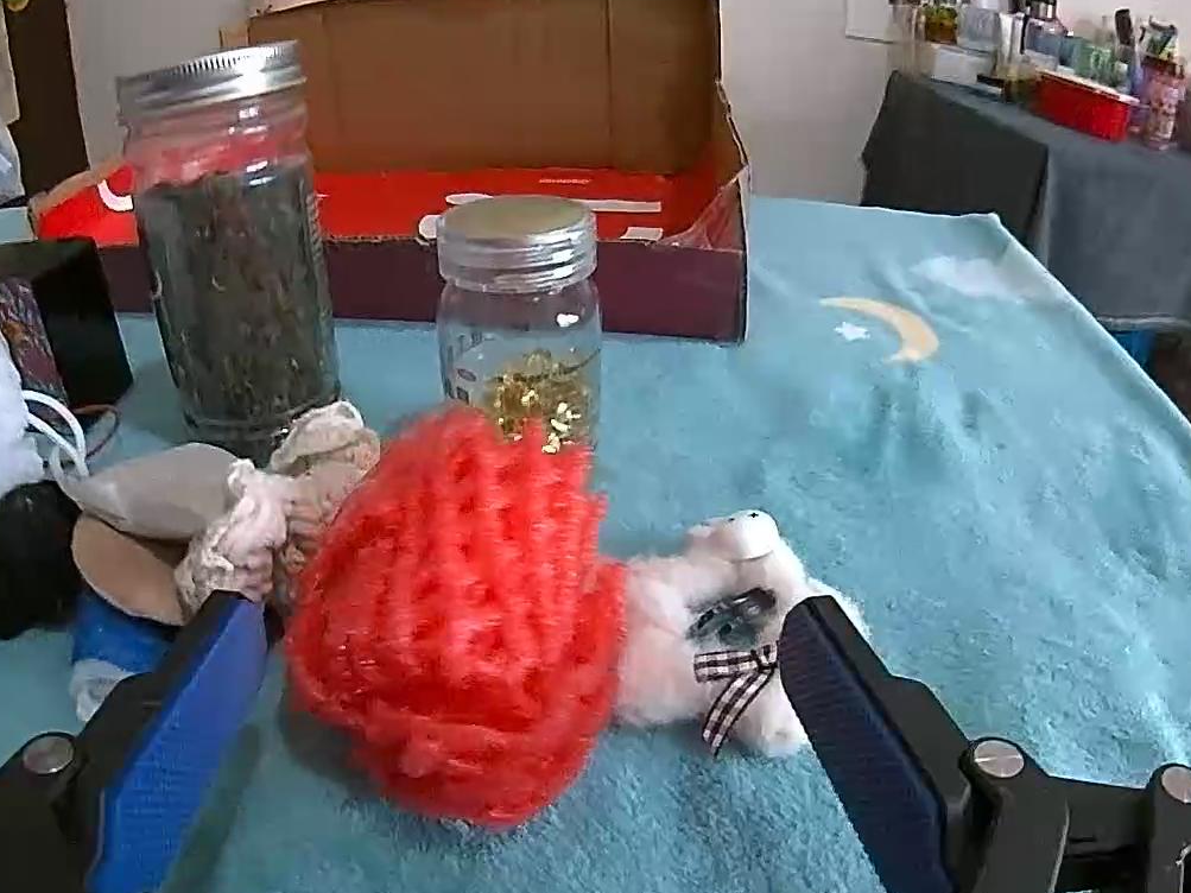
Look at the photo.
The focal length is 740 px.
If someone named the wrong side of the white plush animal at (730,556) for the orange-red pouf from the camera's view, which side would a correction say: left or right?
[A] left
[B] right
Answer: A
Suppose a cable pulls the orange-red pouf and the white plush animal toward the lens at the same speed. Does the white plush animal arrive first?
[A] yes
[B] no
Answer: B
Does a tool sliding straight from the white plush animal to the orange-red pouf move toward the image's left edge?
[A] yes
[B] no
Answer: A
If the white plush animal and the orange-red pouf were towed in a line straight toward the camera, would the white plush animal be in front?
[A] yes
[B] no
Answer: B
